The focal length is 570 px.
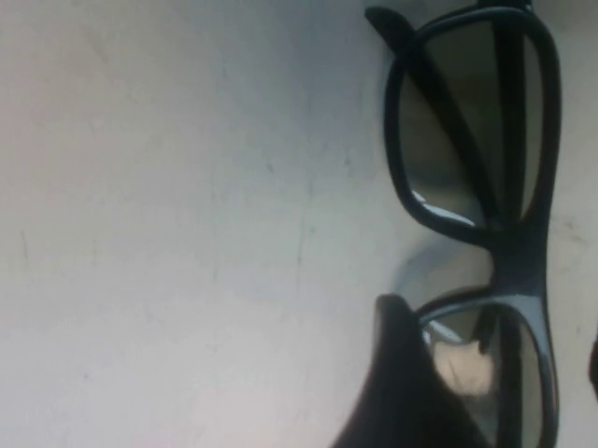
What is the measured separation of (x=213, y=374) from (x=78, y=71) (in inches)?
4.11

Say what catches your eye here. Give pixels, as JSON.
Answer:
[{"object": "glasses", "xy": [519, 253]}]

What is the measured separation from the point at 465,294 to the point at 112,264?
11.8cm

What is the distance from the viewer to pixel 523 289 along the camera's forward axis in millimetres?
196

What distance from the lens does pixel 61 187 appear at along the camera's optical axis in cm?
17.3

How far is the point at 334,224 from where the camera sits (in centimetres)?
18.6

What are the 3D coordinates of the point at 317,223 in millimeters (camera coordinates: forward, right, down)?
(185, 7, -4)

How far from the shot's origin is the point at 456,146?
184 millimetres

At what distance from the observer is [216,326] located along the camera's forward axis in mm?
187

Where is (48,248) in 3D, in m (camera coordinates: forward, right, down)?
(0.175, -0.076, 0.004)

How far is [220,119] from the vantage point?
17.4 centimetres

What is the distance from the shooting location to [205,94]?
0.173 meters

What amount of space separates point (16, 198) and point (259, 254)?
0.075 meters

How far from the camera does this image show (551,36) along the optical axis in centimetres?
17.7

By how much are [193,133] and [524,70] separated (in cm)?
10.5
